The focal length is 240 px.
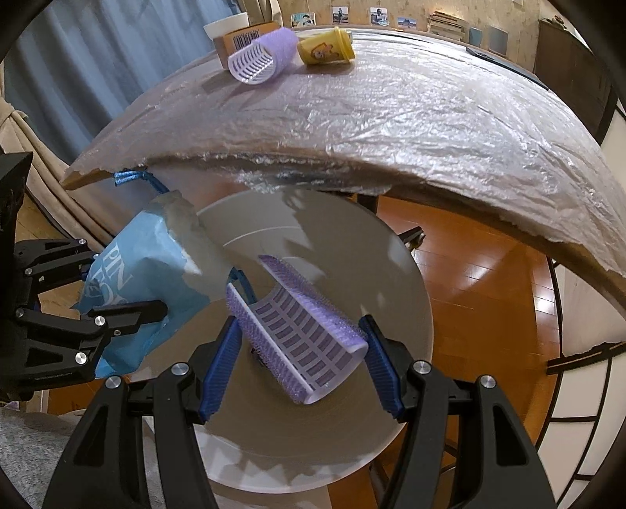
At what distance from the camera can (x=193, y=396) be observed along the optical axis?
0.063m

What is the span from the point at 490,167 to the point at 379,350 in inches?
3.99

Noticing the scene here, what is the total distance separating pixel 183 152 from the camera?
12.9cm

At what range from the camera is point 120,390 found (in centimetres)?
5.5

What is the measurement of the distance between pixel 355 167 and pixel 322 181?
0.017 meters

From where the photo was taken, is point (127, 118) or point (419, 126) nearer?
point (419, 126)

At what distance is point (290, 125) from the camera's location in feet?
0.389

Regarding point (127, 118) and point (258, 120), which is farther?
point (127, 118)

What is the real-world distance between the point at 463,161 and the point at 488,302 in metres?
1.091

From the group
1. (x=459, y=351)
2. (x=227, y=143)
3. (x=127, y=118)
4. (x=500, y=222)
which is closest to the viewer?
(x=500, y=222)

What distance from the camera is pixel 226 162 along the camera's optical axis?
0.122m

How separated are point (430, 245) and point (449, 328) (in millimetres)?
391

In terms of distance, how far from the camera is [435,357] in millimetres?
811

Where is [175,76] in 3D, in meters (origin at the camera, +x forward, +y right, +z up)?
(0.285, -0.229, 0.337)

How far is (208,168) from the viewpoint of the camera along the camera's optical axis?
0.130 m

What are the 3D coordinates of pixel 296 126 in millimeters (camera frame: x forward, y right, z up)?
(116, -3, 76)

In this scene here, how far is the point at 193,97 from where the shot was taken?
183mm

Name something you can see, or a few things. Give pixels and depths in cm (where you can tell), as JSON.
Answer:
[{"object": "crinkly clear plastic sheet", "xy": [430, 118]}, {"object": "brown wood floor", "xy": [489, 274], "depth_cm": 87.5}]
